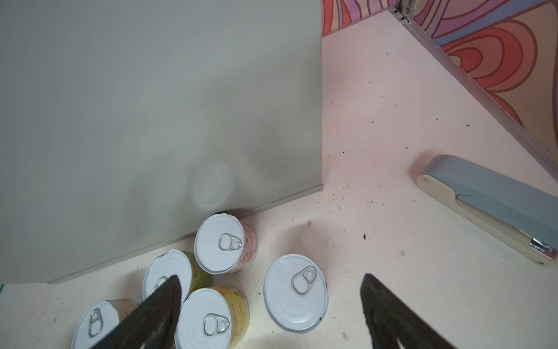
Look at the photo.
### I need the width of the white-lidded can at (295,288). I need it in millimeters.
72

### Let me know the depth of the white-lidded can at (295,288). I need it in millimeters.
223

